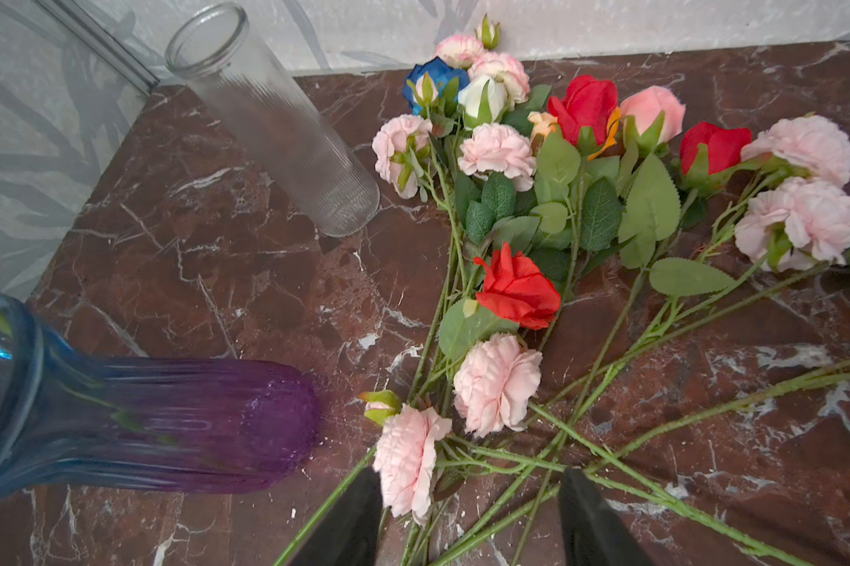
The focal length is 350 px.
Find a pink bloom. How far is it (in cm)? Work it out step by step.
Position in the image: (497, 377)
Edge pixels: (458, 370), (528, 399)
Apparent size = sqrt((528 - 458)^2 + (399 - 370)^2) = 76 px
Physical size ≈ 5.6 cm
Depth = focal length * physical size / apparent size = 350 * 5.6 / 76 = 25.8 cm
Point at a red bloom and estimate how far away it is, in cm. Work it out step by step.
Position in the image: (518, 293)
Edge pixels: (474, 259), (555, 318)
Apparent size = sqrt((555 - 474)^2 + (318 - 259)^2) = 100 px
Physical size ≈ 8.3 cm
Depth = focal length * physical size / apparent size = 350 * 8.3 / 100 = 29.1 cm
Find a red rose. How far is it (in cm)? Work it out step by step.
Position in the image: (589, 104)
Edge pixels: (550, 99), (609, 118)
Apparent size = sqrt((609 - 550)^2 + (118 - 99)^2) = 62 px
Physical size ≈ 5.4 cm
Depth = focal length * physical size / apparent size = 350 * 5.4 / 62 = 30.5 cm
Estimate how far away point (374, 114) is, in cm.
47.9
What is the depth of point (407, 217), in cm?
40.6
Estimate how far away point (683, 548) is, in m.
0.251
